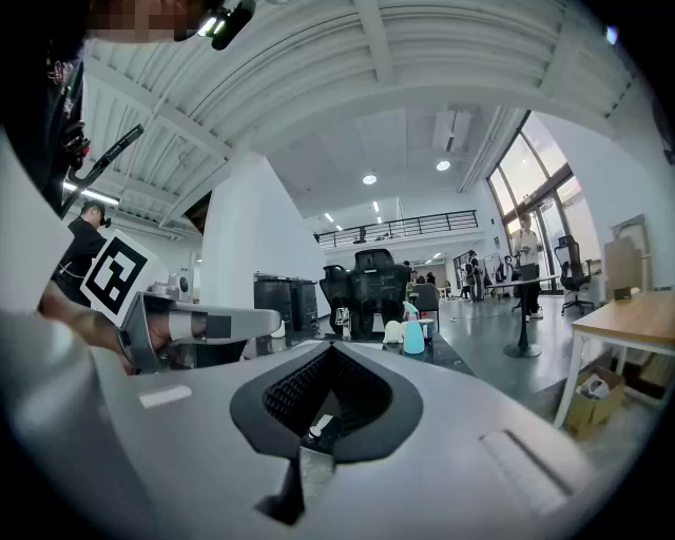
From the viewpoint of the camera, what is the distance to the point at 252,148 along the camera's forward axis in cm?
135.4

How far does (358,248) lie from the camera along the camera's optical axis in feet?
20.746

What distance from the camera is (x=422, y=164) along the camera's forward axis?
4629 millimetres

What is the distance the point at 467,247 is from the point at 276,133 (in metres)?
7.025

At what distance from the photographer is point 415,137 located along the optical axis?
3716mm

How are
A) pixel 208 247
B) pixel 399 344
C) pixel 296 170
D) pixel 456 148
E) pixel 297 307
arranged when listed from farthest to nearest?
pixel 296 170 → pixel 456 148 → pixel 297 307 → pixel 208 247 → pixel 399 344

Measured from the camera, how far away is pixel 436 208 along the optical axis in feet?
18.317

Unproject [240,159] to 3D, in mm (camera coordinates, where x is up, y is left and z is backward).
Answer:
(1120, 999, -1316)

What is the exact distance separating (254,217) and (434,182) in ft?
22.125

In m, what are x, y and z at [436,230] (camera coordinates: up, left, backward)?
(1.428, -3.777, -5.457)

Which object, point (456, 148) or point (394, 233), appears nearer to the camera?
point (456, 148)

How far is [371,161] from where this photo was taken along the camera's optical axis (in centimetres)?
488.8

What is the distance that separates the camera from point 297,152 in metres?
4.587

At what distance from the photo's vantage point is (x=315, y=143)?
14.093ft

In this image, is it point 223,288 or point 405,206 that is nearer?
point 223,288

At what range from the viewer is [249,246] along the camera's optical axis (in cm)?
130.8

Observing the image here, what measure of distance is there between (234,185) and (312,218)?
6.534 meters

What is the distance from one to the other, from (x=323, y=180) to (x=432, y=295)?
18.856 feet

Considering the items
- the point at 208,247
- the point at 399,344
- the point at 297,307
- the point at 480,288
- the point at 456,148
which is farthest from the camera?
the point at 480,288

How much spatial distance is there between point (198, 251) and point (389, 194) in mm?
6976

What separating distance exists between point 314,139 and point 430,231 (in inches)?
205.17

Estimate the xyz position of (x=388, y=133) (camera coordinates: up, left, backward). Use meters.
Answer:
(3.987, -1.517, -3.779)

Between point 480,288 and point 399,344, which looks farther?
point 480,288
